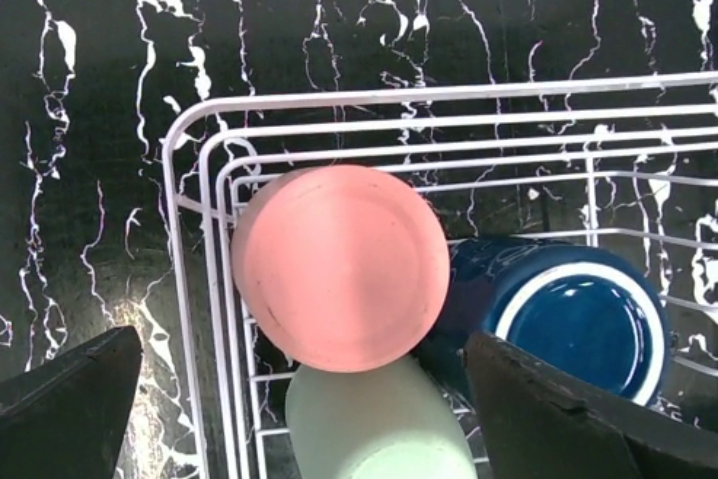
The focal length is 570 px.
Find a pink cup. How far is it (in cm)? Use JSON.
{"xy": [341, 255], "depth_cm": 16.2}
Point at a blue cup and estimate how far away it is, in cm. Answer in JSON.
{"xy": [570, 303], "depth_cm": 21.7}
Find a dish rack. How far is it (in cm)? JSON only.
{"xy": [645, 168], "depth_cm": 33.5}
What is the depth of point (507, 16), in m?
0.325
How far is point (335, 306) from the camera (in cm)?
16.3
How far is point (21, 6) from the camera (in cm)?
30.0
